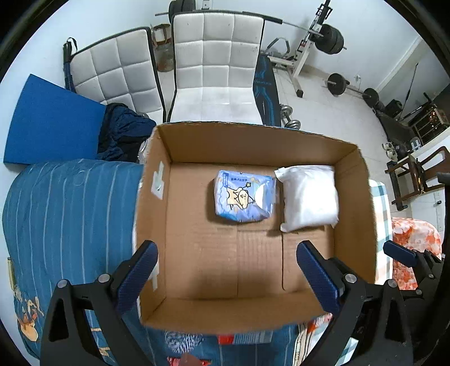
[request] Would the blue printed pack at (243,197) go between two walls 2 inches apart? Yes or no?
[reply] no
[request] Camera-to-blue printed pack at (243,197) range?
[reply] It's roughly 9.8 inches from the lens.
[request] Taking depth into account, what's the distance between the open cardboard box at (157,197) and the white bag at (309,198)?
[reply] The distance is about 8.5 inches.
